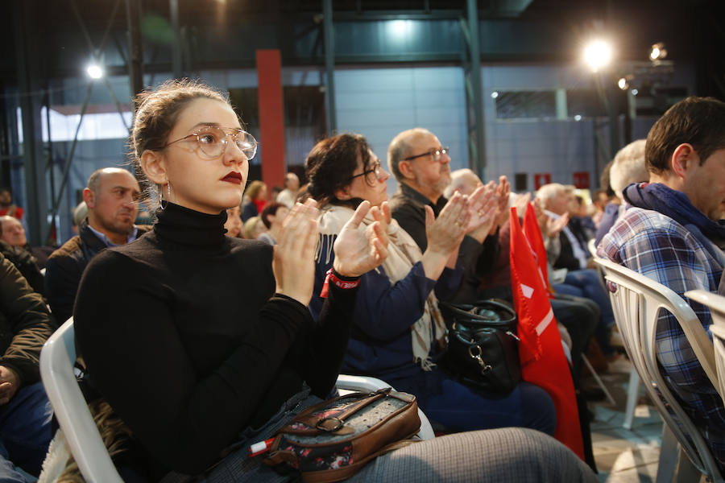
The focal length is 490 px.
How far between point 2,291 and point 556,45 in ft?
41.3

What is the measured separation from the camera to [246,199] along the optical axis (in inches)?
279

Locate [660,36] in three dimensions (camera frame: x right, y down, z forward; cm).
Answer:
(728, -500, 1189)

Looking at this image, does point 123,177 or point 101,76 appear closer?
point 123,177

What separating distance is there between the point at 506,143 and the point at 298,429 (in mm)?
11791

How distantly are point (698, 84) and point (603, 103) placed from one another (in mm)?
2455

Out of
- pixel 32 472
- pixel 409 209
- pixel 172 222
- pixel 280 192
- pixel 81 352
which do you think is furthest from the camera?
pixel 280 192

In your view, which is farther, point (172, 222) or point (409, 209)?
point (409, 209)

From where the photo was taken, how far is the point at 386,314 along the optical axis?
69.6 inches

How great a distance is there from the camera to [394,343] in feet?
6.17

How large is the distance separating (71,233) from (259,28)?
6.15 meters

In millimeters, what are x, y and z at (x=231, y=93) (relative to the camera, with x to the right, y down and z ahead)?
(-2874, -3246, 10711)

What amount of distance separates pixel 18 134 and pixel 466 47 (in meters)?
10.2

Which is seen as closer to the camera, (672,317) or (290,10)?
(672,317)

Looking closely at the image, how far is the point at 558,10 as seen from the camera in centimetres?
1154

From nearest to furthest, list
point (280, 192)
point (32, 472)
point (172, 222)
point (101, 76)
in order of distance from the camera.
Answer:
1. point (172, 222)
2. point (32, 472)
3. point (280, 192)
4. point (101, 76)

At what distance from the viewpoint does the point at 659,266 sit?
152cm

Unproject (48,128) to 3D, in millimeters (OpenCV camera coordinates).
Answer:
(-6643, -2396, 10328)

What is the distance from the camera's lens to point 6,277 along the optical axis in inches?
80.3

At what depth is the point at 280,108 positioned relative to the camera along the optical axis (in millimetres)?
9211

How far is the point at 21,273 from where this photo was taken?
233 cm

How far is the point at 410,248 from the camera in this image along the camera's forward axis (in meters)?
2.14

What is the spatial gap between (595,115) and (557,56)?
5.81 feet
